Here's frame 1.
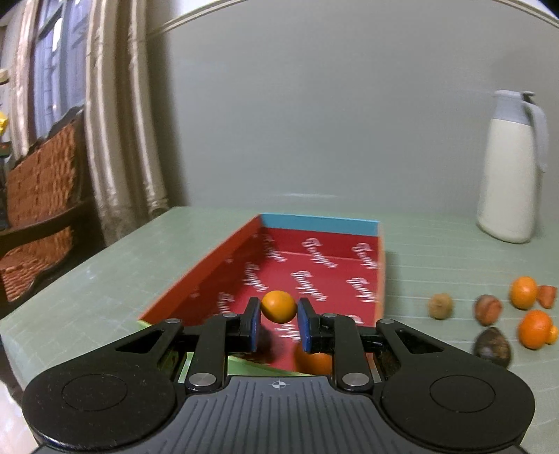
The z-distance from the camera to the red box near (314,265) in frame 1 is thirty-four centimetres.
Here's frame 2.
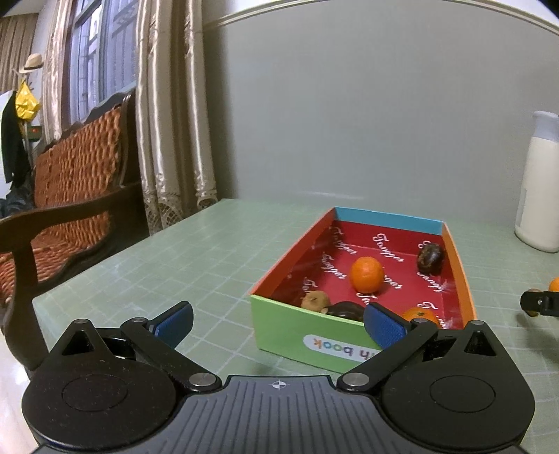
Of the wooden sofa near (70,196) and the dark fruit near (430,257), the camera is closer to the dark fruit.
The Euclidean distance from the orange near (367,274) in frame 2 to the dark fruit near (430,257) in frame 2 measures ten centimetres.
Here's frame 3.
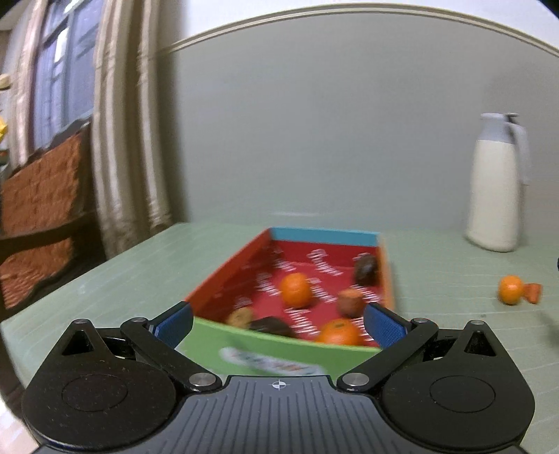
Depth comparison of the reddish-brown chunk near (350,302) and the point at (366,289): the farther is the point at (366,289).
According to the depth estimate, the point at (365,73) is forty-seven centimetres from the camera.
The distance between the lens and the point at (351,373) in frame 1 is six centimetres.
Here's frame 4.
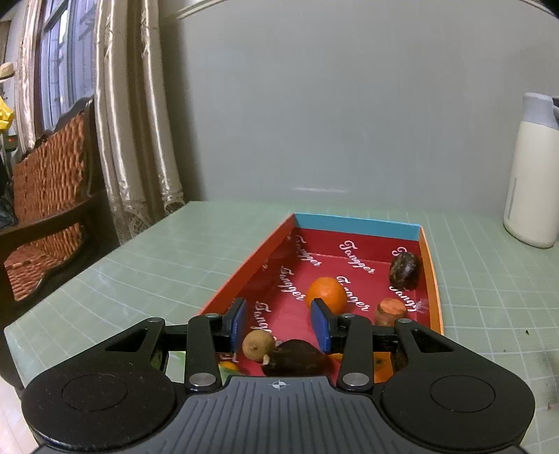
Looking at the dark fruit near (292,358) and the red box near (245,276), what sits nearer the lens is the dark fruit.
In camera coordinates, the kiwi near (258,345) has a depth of nineteen centimetres.
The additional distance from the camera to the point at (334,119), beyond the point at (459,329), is twenty-eight centimetres.
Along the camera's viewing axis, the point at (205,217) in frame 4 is fifty-two centimetres out.
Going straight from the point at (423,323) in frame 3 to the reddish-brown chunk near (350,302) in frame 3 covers seventeen centimetres.
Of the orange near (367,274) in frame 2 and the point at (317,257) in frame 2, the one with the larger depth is the point at (317,257) in frame 2.
